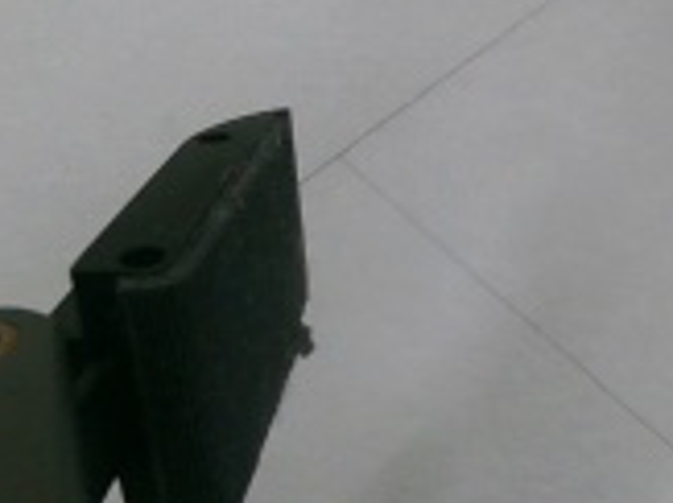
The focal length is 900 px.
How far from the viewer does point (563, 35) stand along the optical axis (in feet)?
0.637

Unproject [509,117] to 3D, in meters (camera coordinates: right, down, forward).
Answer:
(0.036, -0.028, 0.183)

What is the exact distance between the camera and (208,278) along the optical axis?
8.7 cm

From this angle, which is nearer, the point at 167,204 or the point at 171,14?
the point at 167,204

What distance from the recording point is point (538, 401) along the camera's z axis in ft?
0.495

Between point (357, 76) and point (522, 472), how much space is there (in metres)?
0.091

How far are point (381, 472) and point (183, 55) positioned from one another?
101 mm

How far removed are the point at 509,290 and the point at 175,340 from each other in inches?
3.61

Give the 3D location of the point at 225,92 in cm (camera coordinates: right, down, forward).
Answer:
(-2.2, -3.3, 19.2)

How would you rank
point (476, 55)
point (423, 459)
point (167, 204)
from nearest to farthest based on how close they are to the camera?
point (167, 204), point (423, 459), point (476, 55)

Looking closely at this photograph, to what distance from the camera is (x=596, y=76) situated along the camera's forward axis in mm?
187

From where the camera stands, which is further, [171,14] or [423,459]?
[171,14]

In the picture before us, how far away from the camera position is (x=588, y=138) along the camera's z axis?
0.179m

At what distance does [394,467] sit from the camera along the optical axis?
148mm

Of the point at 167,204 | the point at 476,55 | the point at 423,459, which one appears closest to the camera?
the point at 167,204

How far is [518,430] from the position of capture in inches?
5.86

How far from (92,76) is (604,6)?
0.112m

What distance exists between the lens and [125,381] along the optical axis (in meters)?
0.086

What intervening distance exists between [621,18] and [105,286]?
15.0 centimetres

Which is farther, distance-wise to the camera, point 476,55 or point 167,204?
point 476,55

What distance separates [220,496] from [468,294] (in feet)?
0.267

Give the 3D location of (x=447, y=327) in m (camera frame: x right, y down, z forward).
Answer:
(0.020, 0.014, 0.160)

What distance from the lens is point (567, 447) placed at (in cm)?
14.6
